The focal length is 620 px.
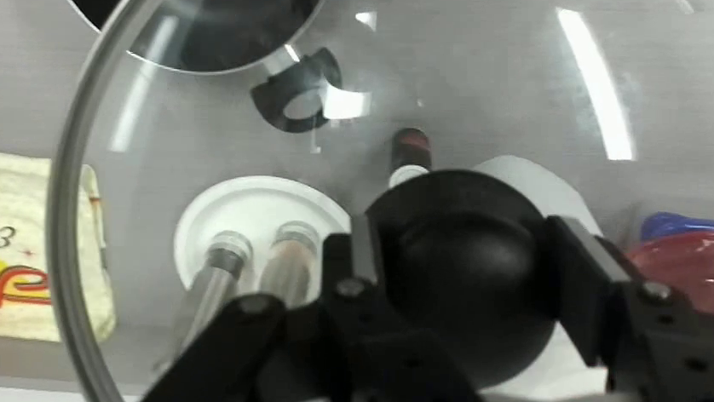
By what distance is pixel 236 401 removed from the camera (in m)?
0.098

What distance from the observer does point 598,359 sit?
14.0 cm

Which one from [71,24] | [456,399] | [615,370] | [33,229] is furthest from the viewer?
[33,229]

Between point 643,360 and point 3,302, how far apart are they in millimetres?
886

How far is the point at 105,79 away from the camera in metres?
0.199

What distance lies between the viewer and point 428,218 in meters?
0.155

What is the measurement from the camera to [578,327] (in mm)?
151

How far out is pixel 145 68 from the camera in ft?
0.659

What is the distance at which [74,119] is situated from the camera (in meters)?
0.200

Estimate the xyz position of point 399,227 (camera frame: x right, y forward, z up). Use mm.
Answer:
(11, 158, -7)

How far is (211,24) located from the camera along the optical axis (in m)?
0.198

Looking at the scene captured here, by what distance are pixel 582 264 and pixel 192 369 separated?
0.092 meters

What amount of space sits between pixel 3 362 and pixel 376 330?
2.832 feet

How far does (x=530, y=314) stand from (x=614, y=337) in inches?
0.91

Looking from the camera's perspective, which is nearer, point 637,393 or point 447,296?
point 637,393

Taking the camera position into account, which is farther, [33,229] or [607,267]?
[33,229]

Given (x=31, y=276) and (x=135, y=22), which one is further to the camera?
(x=31, y=276)

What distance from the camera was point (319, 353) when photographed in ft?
0.387

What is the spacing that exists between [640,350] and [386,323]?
0.144 ft

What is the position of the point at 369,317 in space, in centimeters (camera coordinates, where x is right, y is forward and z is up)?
(0.2, 11.7, -2.2)

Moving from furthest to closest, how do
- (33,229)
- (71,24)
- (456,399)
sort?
(33,229) > (71,24) > (456,399)

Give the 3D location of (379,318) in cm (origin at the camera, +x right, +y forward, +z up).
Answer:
(0.4, 11.6, -2.2)

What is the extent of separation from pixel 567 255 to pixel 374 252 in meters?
0.050
